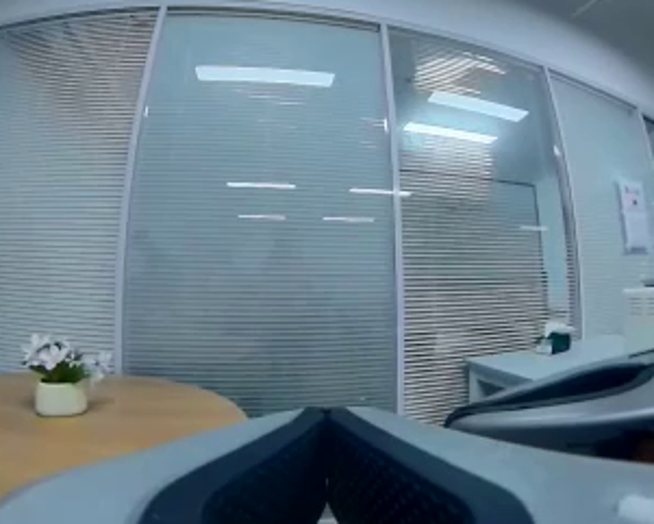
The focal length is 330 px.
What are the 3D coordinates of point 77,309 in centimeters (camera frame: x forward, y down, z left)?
(106.4, 18.9, 94.8)

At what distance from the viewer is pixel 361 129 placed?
1.36 meters

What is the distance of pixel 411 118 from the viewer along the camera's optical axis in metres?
1.42

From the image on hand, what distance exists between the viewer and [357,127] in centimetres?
135.4

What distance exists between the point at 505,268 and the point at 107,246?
1.72 meters

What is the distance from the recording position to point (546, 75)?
5.323 feet

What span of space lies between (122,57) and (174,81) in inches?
11.79

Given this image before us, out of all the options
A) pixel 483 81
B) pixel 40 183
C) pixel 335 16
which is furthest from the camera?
pixel 483 81

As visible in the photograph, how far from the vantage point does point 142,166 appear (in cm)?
116.2

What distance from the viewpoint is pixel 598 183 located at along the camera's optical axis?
164.4 cm

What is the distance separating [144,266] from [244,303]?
405 millimetres

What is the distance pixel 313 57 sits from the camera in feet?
4.42

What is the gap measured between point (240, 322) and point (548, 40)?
2536mm

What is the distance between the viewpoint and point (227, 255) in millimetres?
1203

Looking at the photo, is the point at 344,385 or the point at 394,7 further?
the point at 394,7

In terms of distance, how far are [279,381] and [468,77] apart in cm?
173.6

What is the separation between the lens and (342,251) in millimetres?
1293

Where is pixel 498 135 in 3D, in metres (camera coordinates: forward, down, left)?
(1.513, -0.646, -0.888)

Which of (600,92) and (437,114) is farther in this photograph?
(600,92)

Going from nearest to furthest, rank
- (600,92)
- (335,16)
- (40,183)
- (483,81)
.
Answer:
(40,183)
(335,16)
(483,81)
(600,92)

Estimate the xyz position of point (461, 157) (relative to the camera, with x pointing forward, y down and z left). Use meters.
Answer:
(1.451, -0.494, -0.642)

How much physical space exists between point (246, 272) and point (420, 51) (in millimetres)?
1395

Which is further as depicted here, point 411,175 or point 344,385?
point 411,175
